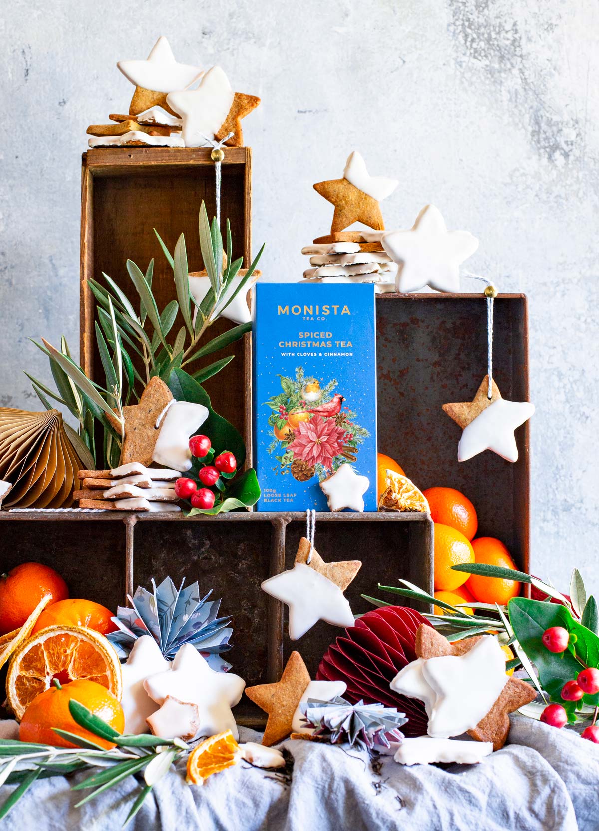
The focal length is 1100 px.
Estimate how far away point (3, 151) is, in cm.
95.9
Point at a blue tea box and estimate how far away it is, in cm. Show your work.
Position in the image: (313, 391)
Edge pixels: (306, 508), (318, 284)
Apparent span = sqrt((318 - 306)^2 + (508 - 284)^2) = 224 px
True span: about 15.6 cm
Depth = focal length * true span / apparent span = 1100 * 15.6 / 224 = 76.6 cm
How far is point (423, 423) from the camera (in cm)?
89.3
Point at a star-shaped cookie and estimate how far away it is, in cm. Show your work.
Position in the image: (505, 698)
Edge pixels: (425, 627), (508, 731)
Apparent span = sqrt((508 - 425)^2 + (731 - 627)^2) = 133 px
True span: about 8.0 cm
Depth = focal length * true span / apparent span = 1100 * 8.0 / 133 = 66.2 cm
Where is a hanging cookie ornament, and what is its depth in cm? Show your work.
Position in the image: (487, 409)
Edge pixels: (487, 448), (489, 282)
Apparent span = sqrt((489 - 487)^2 + (448 - 282)^2) = 166 px
True span: about 11.9 cm
Depth = focal length * true span / apparent span = 1100 * 11.9 / 166 = 78.9 cm
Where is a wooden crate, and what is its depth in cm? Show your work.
Position in the image: (172, 212)
Edge pixels: (137, 147), (249, 446)
Apparent span = sqrt((249 - 137)^2 + (446 - 147)^2) = 319 px
True span: about 25.5 cm
Depth = focal length * true span / apparent span = 1100 * 25.5 / 319 = 87.9 cm
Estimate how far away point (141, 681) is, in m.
0.677
